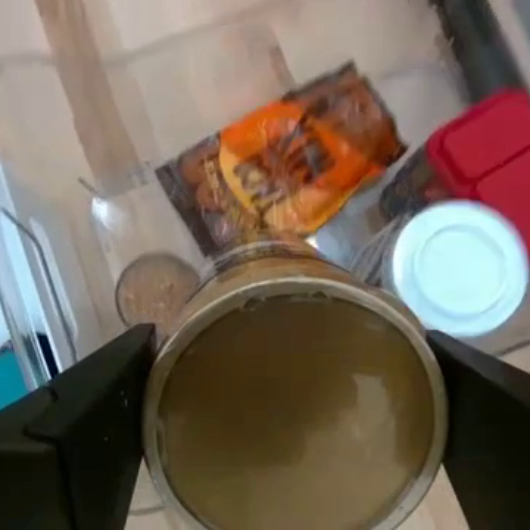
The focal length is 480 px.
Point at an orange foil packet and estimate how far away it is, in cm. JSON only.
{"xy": [280, 162], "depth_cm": 26.6}
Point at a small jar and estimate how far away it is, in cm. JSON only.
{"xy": [153, 287], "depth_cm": 21.0}
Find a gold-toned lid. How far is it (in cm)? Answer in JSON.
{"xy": [287, 398], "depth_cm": 8.8}
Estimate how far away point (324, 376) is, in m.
0.088
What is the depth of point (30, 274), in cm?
19.0
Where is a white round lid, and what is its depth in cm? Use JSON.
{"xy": [458, 268], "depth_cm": 15.5}
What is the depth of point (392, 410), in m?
0.089
